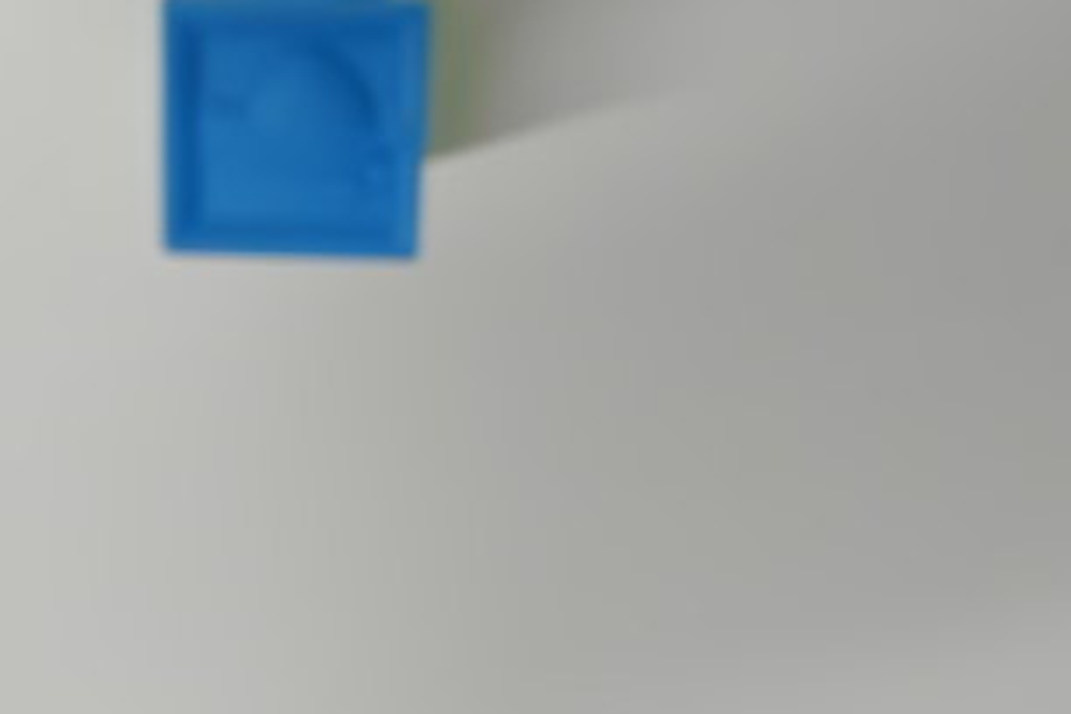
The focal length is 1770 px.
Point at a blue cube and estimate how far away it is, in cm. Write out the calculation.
Position in the image: (292, 68)
Endpoints: (165, 107), (424, 117)
Apparent size = sqrt((424 - 165)**2 + (117 - 107)**2) = 259 px
Actual size ~ 5.2 cm
Distance = focal length * actual size / apparent size = 1770 * 5.2 / 259 = 35.5 cm
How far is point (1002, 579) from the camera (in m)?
0.496
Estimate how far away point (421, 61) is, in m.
0.356
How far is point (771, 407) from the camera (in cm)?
48.3
